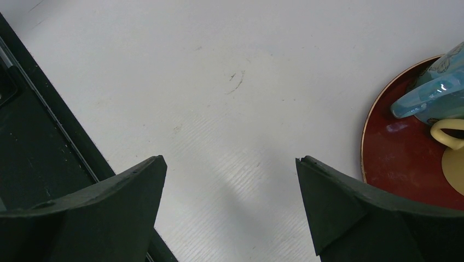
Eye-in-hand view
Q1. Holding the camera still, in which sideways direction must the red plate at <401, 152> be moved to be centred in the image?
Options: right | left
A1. left

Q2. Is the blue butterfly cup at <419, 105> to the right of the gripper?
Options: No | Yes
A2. Yes

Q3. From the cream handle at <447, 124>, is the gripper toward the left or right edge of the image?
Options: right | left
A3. left

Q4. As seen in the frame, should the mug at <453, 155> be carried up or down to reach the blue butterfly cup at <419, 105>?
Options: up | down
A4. up

